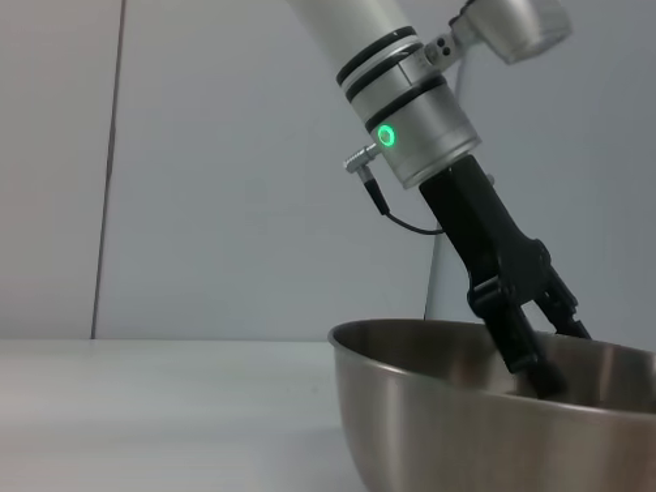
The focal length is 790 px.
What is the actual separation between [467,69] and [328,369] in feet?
1.161

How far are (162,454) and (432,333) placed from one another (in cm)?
20.3

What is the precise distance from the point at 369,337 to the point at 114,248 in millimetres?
331

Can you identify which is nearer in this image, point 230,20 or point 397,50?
point 397,50

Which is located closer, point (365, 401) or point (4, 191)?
point (365, 401)

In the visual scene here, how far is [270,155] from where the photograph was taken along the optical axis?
803mm

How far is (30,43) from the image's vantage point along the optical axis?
0.701 m

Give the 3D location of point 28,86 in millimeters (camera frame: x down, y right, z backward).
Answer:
(-140, -264, -708)

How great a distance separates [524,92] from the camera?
2.732 feet

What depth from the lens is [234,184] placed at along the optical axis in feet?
2.606

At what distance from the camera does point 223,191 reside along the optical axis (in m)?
0.791

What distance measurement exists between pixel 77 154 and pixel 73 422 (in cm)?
27.3

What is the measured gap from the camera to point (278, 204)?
816 mm

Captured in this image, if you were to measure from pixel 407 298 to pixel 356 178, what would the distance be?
15.6cm

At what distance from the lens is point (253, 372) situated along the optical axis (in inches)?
29.07

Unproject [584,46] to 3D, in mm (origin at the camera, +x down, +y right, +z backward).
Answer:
(-201, 259, -802)

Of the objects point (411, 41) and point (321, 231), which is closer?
point (411, 41)

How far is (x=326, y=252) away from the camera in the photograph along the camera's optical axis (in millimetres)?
848

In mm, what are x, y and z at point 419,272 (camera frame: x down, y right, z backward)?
(30, 104, -898)

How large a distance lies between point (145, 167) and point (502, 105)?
0.378 meters

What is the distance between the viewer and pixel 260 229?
0.814 meters
